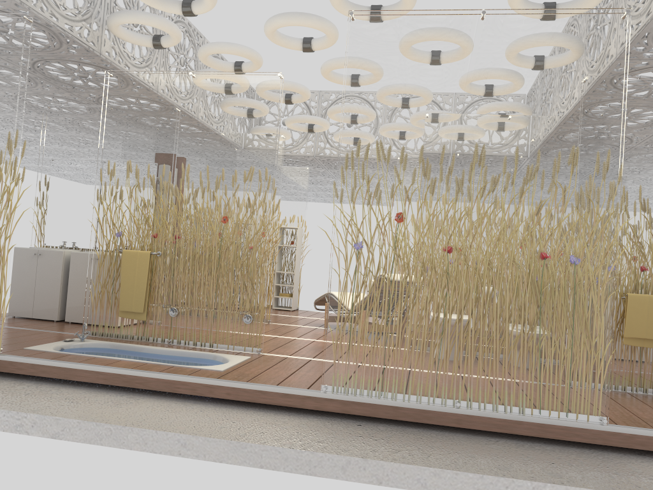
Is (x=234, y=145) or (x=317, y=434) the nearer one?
(x=317, y=434)

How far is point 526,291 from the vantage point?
3.58m

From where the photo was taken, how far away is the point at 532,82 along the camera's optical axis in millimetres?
3637

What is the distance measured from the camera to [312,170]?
11.8m

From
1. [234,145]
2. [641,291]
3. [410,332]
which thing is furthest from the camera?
[234,145]

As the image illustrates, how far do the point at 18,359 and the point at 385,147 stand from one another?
3.11m

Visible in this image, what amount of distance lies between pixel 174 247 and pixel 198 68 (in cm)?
373

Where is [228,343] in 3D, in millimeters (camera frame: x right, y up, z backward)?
(-903, -909, -5216)

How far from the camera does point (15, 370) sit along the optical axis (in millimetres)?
4220

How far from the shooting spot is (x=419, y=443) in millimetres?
3395

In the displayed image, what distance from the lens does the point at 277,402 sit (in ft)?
12.6

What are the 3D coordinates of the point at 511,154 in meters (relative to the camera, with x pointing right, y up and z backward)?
(1.19, 0.58, -3.64)

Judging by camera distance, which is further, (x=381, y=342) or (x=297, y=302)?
(x=297, y=302)

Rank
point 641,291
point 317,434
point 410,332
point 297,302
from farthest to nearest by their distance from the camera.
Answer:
1. point 297,302
2. point 641,291
3. point 410,332
4. point 317,434

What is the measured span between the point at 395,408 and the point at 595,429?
1232 mm

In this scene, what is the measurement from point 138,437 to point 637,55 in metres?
4.80

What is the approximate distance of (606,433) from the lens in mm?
3479

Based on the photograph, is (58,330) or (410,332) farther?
(58,330)

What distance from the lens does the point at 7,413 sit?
344 cm

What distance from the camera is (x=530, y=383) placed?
3.55m

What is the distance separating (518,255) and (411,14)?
68.8 inches

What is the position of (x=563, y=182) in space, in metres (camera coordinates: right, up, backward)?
(1.50, 0.40, -3.57)

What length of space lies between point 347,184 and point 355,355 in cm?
114
